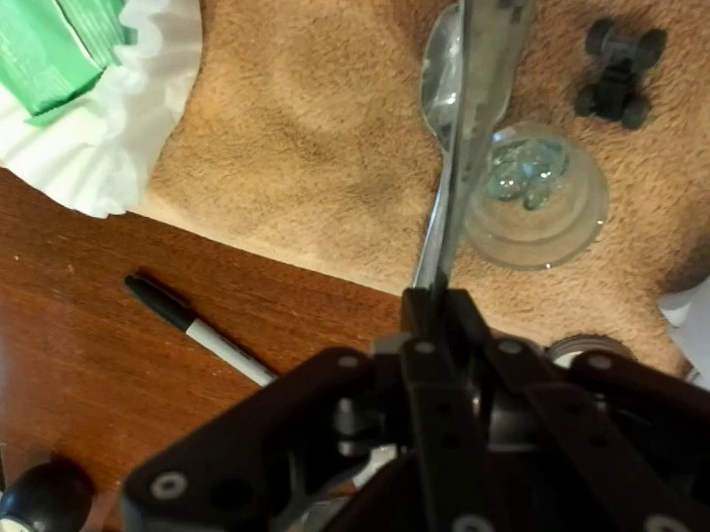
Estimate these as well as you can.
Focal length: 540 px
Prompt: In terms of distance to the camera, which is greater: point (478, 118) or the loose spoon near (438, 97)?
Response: loose spoon near (438, 97)

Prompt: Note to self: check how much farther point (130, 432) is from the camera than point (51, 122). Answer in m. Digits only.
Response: 0.136

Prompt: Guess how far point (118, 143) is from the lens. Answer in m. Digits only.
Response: 0.225

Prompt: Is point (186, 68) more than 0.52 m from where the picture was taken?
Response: Nope

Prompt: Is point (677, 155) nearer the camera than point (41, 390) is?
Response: Yep

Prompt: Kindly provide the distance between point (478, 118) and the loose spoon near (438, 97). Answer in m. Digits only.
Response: 0.094

